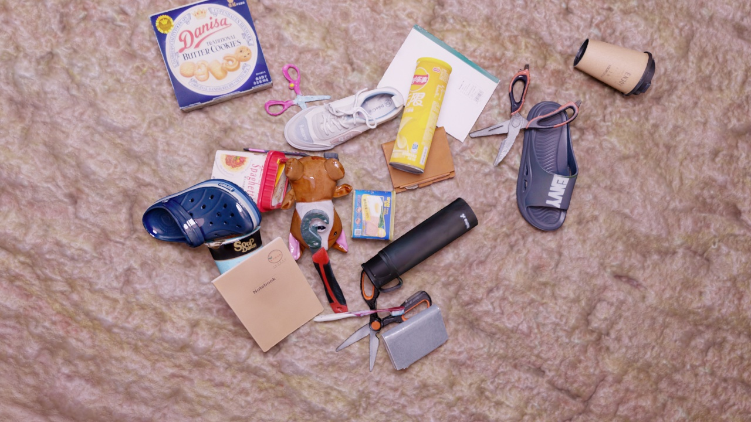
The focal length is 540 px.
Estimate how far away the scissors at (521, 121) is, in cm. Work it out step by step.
Edge pixels: (528, 64), (473, 137)
Actual size across the view ≈ 18.4 cm
Size in the image = √((528 − 473)² + (137 − 64)²) = 91 px
Distance from the camera = focal length × actual size / size in the image = 540 × 18.4 / 91 = 109.2 cm
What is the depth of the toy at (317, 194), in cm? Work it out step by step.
Edge pixels: (305, 156), (298, 259)
Actual size across the view ≈ 19.9 cm
Size in the image = √((305 − 298)² + (259 − 156)²) = 103 px
Distance from the camera = focal length × actual size / size in the image = 540 × 19.9 / 103 = 104.3 cm
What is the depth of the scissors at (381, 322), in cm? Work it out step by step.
Edge pixels: (409, 296), (372, 370)
Actual size across the view ≈ 17.1 cm
Size in the image = √((409 − 372)² + (370 − 296)²) = 83 px
Distance from the camera = focal length × actual size / size in the image = 540 × 17.1 / 83 = 111.3 cm
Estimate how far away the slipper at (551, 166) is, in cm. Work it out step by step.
Edge pixels: (558, 103), (540, 229)
Actual size across the view ≈ 25.8 cm
Size in the image = √((558 − 540)² + (229 − 103)²) = 127 px
Distance from the camera = focal length × actual size / size in the image = 540 × 25.8 / 127 = 109.7 cm
